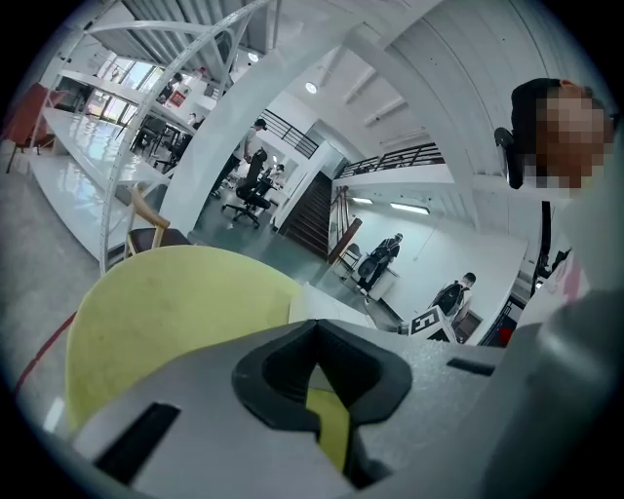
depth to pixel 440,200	243 cm.
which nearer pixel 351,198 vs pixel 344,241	Pixel 344,241.
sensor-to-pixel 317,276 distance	227 cm.
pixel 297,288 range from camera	52 cm.
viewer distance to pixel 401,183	268 cm.
